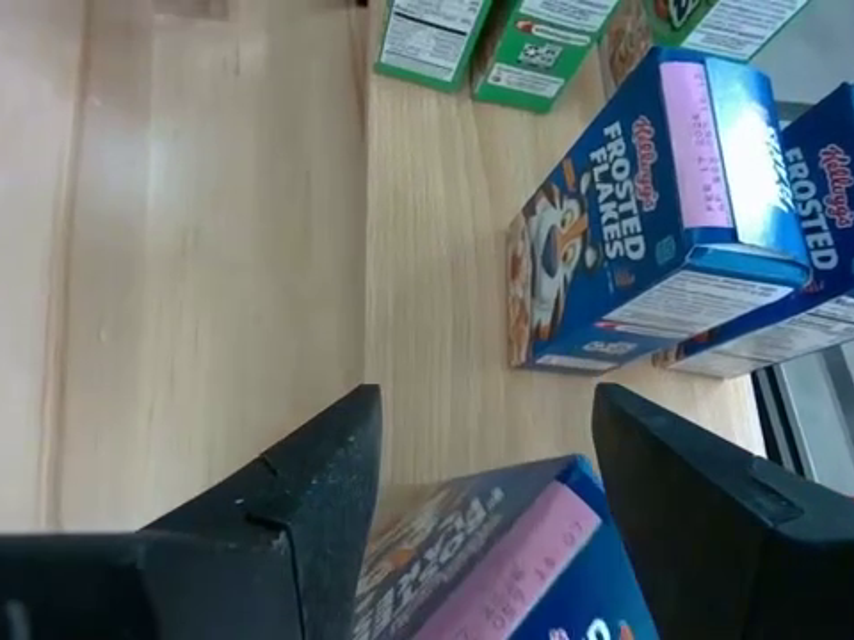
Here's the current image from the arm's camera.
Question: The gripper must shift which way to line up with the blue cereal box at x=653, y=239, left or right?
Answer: Right

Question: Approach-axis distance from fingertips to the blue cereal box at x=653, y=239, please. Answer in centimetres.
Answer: 6.6 centimetres

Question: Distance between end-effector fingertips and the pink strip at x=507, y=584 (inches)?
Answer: 1.2 inches

